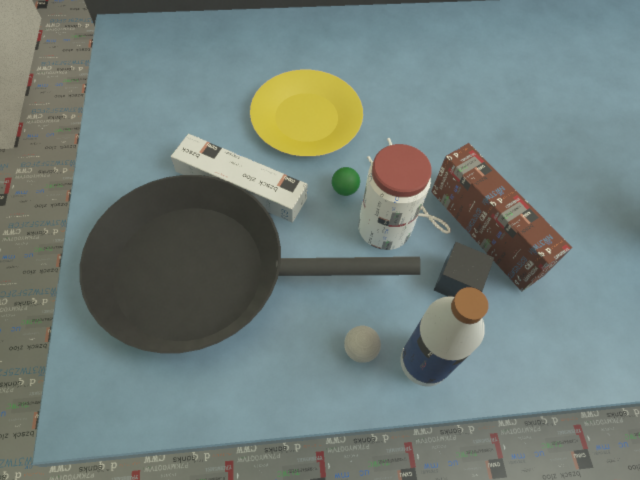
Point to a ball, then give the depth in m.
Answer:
(345, 181), 0.707 m

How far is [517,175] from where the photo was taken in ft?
2.517

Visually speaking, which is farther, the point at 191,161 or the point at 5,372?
the point at 5,372

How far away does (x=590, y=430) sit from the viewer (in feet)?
4.118

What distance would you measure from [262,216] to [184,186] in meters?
0.116

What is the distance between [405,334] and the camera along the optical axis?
2.122 feet

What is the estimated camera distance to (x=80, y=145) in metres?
0.763

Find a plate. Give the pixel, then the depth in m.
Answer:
(306, 112), 0.803 m

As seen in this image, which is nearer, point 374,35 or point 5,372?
point 374,35

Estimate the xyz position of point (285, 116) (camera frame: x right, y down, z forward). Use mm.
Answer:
(-52, -187, 798)

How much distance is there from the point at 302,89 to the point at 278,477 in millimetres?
851

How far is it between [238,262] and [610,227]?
0.514 meters

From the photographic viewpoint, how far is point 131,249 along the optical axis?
683 millimetres

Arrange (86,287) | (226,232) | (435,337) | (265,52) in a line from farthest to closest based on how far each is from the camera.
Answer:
(265,52), (226,232), (86,287), (435,337)

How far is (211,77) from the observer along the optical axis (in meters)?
0.836

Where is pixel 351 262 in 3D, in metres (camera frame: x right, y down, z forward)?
(0.037, 0.027, 0.623)

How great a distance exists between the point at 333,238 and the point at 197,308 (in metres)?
0.199

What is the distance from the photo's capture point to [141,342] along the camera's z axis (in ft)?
1.955

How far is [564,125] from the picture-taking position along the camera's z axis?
816mm
